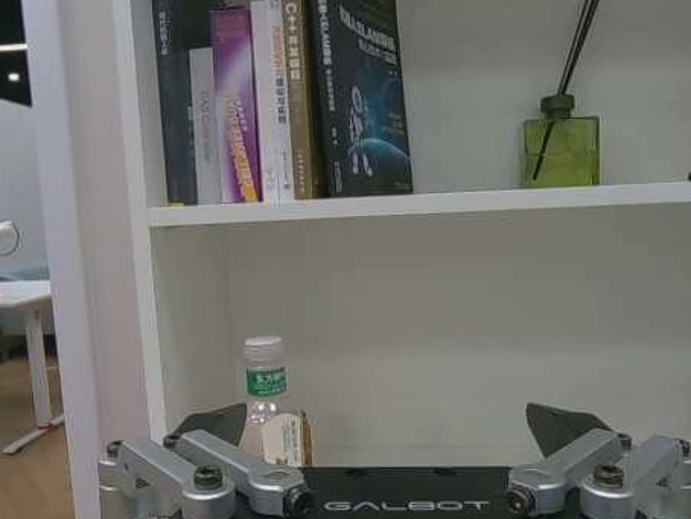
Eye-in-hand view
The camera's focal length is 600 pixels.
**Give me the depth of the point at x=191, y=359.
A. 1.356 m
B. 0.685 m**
B

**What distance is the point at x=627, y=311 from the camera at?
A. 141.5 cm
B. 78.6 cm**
B

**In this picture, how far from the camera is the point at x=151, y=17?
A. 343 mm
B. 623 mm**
B

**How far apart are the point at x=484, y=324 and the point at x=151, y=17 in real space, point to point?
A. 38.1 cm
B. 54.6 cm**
B

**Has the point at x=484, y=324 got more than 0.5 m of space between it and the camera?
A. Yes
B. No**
A

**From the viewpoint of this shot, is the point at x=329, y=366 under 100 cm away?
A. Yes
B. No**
A

